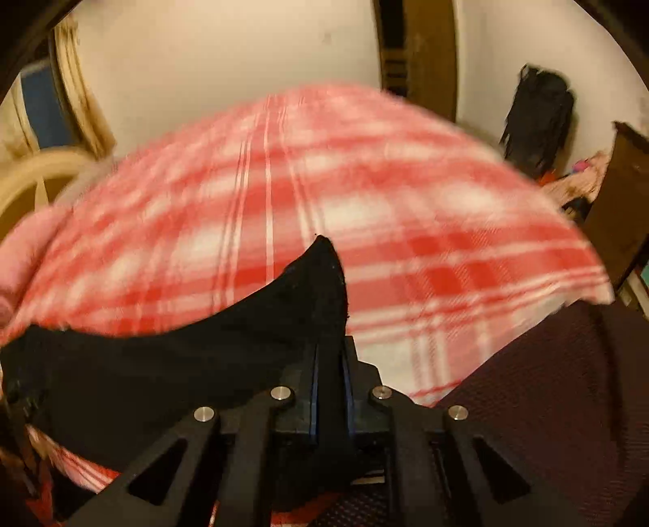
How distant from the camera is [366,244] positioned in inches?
9.22

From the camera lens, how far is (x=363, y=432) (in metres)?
0.063

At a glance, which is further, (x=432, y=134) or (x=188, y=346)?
(x=432, y=134)

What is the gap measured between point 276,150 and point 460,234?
0.396m

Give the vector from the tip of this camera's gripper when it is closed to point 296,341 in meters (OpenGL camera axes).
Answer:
(-0.021, -0.007, -0.038)

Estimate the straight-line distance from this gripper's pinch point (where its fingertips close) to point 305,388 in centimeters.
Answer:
4.8

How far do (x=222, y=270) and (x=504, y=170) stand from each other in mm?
446

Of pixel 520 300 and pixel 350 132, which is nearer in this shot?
pixel 520 300

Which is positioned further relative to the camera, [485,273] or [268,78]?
[268,78]

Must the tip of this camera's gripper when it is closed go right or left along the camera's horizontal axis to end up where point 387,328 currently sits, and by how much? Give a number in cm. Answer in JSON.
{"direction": "right", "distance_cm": 4.5}

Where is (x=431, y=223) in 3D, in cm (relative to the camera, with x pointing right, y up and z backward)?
(11.0, 5.7, -24.0)

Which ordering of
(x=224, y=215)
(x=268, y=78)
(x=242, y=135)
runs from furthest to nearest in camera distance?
(x=268, y=78), (x=242, y=135), (x=224, y=215)

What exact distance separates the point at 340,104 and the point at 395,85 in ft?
5.320

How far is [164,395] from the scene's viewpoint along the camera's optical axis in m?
0.144

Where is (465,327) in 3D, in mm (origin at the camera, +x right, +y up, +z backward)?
(107, -38, -168)

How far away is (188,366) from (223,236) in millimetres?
170

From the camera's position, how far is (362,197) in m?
0.287

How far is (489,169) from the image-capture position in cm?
31.0

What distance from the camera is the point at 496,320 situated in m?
0.165

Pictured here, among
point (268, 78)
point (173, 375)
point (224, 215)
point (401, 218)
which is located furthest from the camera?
point (268, 78)

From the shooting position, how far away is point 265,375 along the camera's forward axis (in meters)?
0.151

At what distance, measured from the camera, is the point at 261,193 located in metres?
0.340

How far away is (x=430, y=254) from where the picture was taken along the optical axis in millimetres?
214

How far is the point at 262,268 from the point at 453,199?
23.2cm

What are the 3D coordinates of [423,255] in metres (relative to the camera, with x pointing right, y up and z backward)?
(0.088, 0.021, -0.215)

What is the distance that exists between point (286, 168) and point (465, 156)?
0.309m

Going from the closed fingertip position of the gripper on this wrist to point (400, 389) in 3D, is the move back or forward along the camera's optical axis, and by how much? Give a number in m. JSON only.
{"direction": "forward", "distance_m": 0.022}
